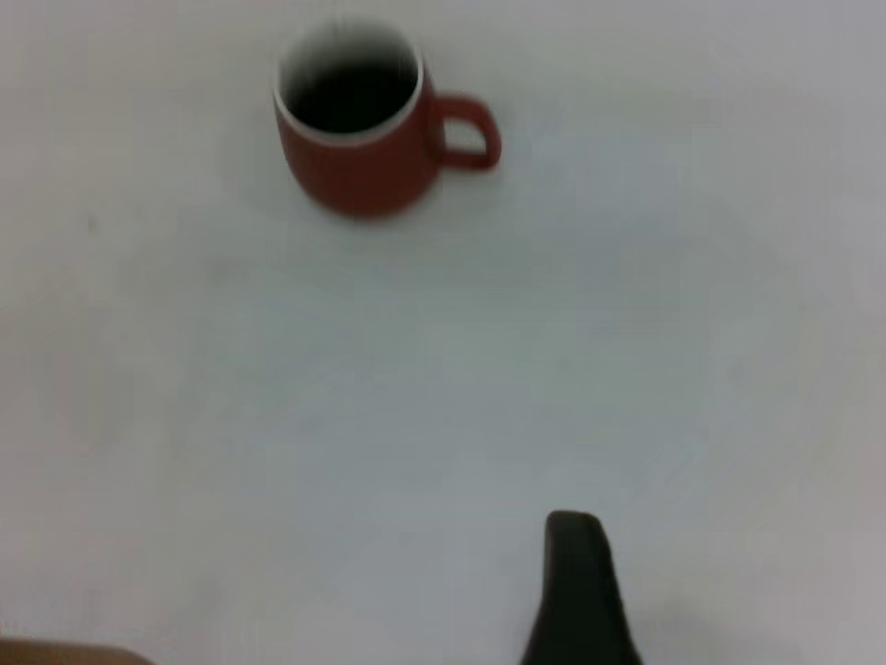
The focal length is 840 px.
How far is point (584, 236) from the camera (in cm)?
50.4
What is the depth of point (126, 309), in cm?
49.7
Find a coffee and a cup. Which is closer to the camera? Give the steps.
Coffee: at (349, 99), depth: about 51.4 cm
Cup: at (362, 137), depth: about 44.3 cm
Comparison: 44.3 < 51.4
Closer: cup
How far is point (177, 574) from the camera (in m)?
0.443
